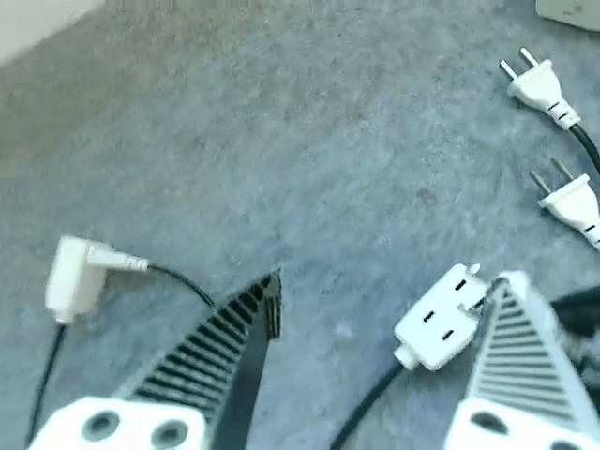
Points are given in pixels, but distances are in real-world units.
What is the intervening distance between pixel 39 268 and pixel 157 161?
131mm

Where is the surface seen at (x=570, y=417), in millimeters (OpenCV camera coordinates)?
(48, 33, 74)

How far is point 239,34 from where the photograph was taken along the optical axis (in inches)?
13.36

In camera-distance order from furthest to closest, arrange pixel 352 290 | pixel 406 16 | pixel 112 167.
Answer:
pixel 112 167 → pixel 406 16 → pixel 352 290

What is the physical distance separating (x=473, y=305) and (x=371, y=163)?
0.349 ft

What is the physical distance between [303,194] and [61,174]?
0.226 meters

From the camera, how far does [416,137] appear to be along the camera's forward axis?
0.261 meters

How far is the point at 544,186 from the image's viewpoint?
0.226 meters

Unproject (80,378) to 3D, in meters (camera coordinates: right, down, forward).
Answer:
(-0.153, 0.106, 0.298)

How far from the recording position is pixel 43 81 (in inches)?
16.34

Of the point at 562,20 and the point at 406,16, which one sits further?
the point at 406,16

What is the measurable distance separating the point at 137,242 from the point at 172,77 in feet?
0.464

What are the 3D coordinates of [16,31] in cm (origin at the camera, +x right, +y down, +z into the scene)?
(-27.8, -19.3, 41.6)

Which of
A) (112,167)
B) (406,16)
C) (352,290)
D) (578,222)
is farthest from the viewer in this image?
(112,167)

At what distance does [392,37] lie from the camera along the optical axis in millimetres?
288

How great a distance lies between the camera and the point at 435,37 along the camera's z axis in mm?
276

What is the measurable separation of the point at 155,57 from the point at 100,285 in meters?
0.200

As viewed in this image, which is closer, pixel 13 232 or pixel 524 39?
pixel 524 39

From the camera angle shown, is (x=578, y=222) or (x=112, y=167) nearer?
(x=578, y=222)

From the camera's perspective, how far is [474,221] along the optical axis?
0.235 metres

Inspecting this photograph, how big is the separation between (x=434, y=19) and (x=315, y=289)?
0.634 ft

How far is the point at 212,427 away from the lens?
77mm

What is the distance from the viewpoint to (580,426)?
72 mm
